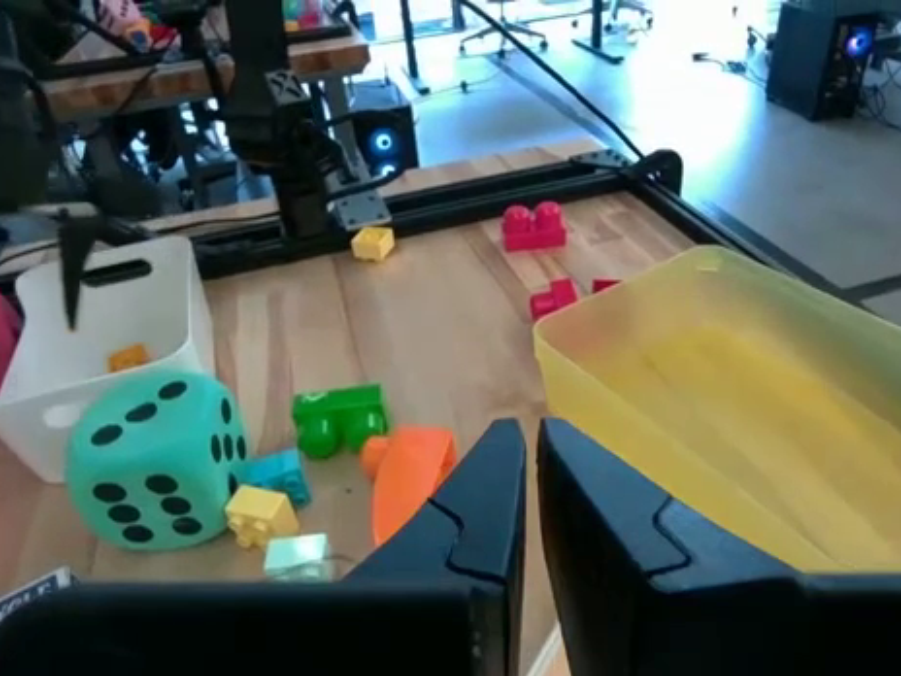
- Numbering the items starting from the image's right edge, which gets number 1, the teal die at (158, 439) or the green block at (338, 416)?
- The green block.
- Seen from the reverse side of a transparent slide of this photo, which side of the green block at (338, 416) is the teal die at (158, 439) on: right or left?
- Right.
